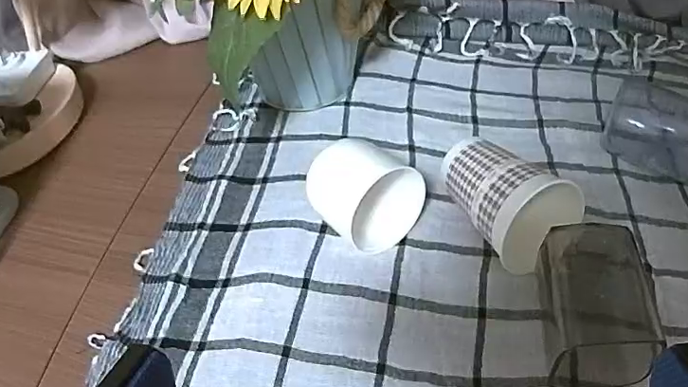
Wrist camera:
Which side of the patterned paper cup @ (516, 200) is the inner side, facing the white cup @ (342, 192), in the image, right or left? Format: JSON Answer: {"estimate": "left"}
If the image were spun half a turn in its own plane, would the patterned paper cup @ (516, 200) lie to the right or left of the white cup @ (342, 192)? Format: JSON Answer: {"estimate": "left"}
